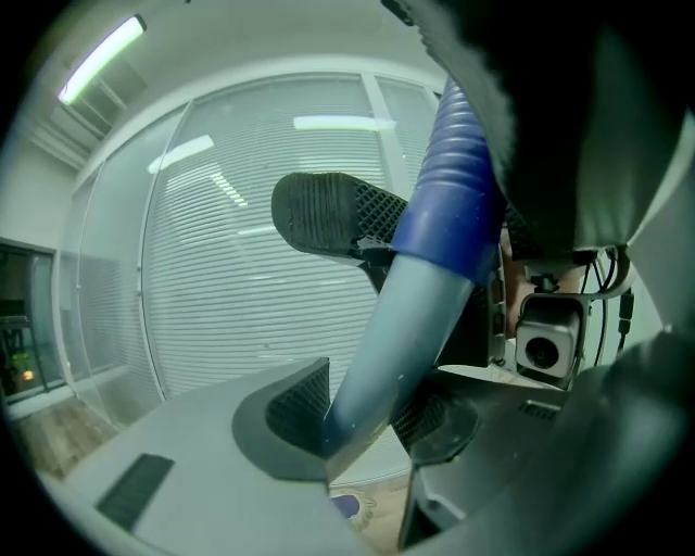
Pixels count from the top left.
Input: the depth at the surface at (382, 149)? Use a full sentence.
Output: Relative to the camera, the surface at (382, 149) sits at a depth of 63 cm.
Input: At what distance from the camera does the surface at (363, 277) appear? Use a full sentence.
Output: The distance from the camera to the surface at (363, 277) comes out to 58 cm.
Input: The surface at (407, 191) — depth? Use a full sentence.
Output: The estimated depth of the surface at (407, 191) from the camera is 63 cm.
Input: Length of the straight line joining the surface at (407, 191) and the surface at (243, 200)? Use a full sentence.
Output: The real-world distance between the surface at (407, 191) and the surface at (243, 200) is approximately 67 cm.
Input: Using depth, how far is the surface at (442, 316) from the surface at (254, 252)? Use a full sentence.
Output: The straight-line distance between the surface at (442, 316) and the surface at (254, 252) is 62 cm.
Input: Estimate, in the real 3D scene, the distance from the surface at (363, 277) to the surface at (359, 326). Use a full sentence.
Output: The Euclidean distance from the surface at (363, 277) to the surface at (359, 326) measures 17 cm.
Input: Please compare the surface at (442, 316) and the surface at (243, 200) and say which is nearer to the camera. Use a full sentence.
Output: Of the surface at (442, 316) and the surface at (243, 200), the camera is closer to the surface at (442, 316).
